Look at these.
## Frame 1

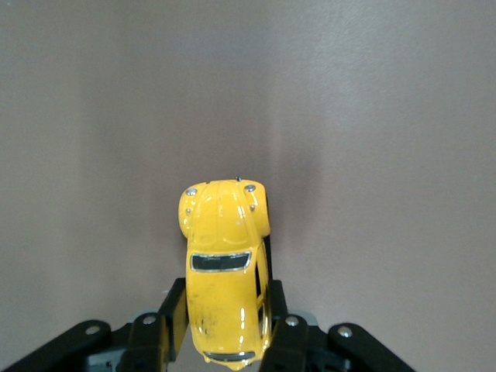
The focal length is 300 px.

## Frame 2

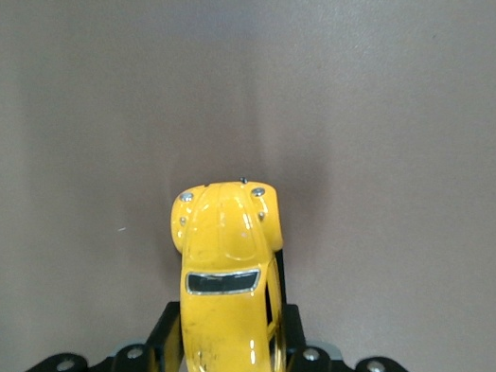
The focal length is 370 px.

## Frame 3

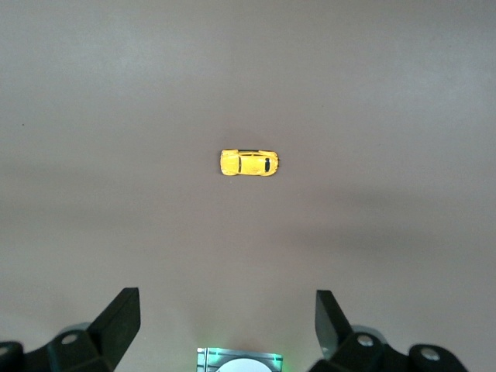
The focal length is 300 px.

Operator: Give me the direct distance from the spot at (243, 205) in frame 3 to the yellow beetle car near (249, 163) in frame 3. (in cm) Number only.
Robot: 9.7
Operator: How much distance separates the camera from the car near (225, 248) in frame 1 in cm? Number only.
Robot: 13.9
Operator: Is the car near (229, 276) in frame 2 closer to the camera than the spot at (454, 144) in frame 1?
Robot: Yes
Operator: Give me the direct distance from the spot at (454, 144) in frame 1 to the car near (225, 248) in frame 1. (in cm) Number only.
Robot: 13.7
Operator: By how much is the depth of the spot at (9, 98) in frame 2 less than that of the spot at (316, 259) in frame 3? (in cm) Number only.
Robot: 44.6
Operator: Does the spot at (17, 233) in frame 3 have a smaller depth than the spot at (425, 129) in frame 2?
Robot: No
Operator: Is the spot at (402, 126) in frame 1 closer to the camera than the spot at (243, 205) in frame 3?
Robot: Yes
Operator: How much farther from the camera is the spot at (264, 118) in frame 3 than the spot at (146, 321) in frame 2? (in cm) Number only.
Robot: 36.9
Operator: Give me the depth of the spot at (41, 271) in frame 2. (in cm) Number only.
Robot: 18.1
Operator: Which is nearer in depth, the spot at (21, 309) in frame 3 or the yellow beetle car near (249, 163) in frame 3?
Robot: yellow beetle car near (249, 163) in frame 3
